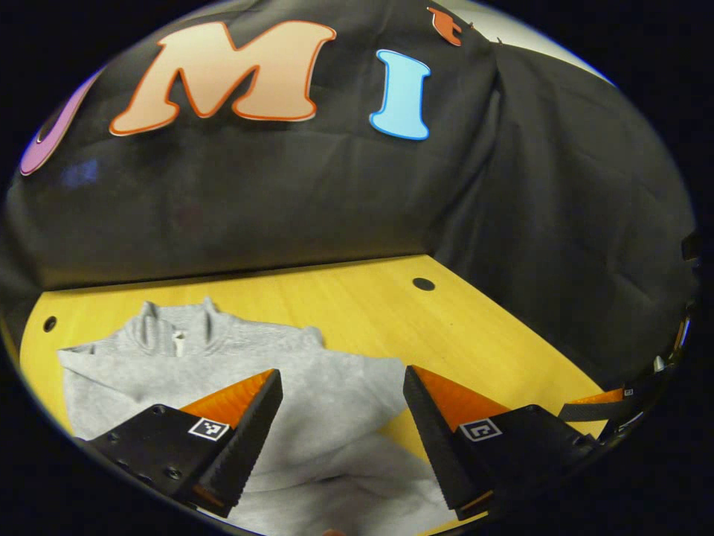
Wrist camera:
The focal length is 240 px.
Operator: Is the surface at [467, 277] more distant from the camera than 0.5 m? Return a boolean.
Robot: true
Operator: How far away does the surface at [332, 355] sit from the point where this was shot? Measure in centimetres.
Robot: 28.1 cm
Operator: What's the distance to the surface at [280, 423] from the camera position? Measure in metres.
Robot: 0.183 m
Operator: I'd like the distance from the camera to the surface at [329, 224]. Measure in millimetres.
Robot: 436 mm
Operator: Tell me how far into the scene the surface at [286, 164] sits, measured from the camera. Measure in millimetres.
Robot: 347 mm
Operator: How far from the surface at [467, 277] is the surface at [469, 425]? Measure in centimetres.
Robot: 74.6 cm
